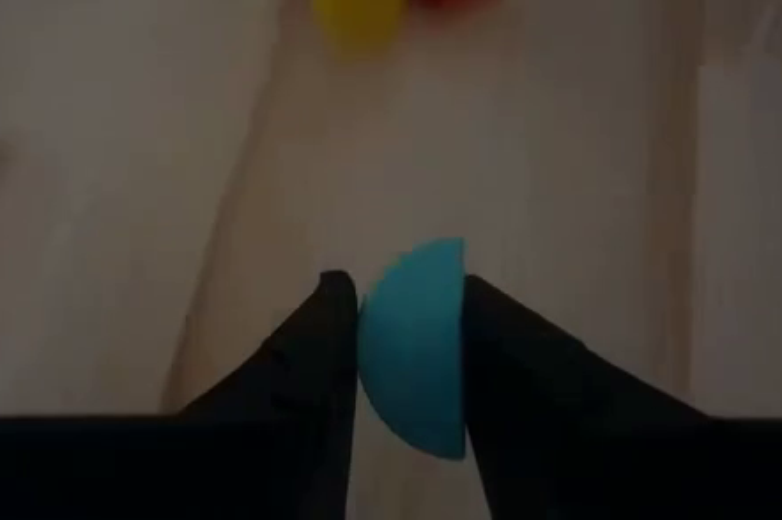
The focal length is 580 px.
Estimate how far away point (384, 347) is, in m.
0.09
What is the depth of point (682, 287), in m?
0.16
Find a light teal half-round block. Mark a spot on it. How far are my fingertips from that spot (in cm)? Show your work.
Where the fingertips would meet: at (413, 308), depth ~ 11.0 cm
Light teal half-round block: at (413, 305), depth ~ 8.8 cm
Forward = object depth - fingertip depth = 8.8 - 11.0 = -2.2 cm
Right of the fingertips ~ -0.2 cm
Down from the fingertips ~ -0.4 cm
Distance = sqrt(forward**2 + right**2 + down**2) = sqrt((-2.2)**2 + (-0.2)**2 + (-0.4)**2) = 2.2 cm
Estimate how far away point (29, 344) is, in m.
0.16
